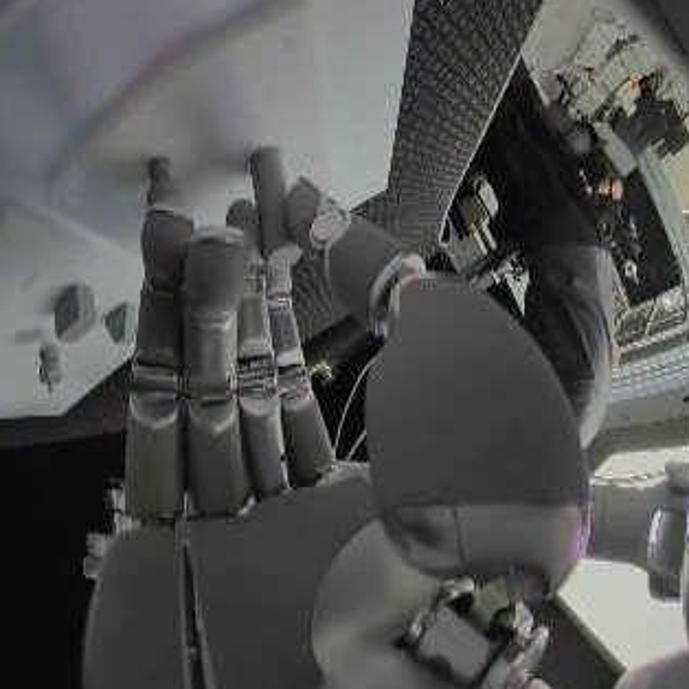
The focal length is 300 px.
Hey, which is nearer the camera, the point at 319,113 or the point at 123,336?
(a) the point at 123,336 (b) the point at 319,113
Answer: b
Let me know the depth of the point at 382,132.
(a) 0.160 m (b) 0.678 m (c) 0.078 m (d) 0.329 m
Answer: a
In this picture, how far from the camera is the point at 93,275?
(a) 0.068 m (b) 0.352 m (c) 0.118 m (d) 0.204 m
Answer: c
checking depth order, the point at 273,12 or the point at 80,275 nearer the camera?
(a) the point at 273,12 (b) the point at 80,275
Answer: a
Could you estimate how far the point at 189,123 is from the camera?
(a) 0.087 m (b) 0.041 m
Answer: a
